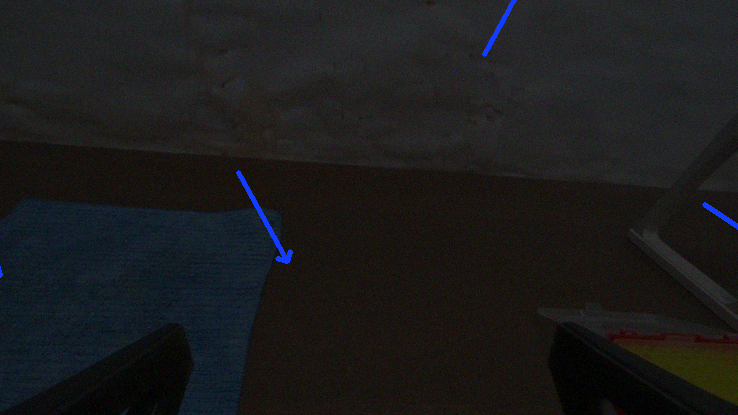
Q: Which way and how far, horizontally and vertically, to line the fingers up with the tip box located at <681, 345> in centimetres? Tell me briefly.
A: About 21.0 centimeters right and 12.2 centimeters down.
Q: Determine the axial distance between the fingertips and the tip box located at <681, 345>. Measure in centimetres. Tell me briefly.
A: 12.7 centimeters ahead.
